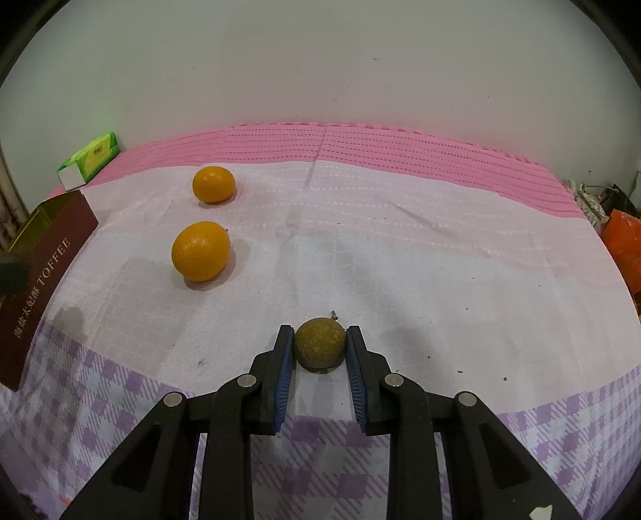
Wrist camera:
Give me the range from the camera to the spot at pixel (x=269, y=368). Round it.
8 centimetres.
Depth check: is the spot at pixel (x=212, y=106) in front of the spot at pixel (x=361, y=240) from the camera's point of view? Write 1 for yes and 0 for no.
0
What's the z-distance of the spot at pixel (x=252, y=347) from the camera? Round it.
12 centimetres.
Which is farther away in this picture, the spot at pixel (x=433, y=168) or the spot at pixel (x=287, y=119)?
The spot at pixel (x=287, y=119).
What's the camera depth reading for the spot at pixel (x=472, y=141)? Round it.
32 centimetres.
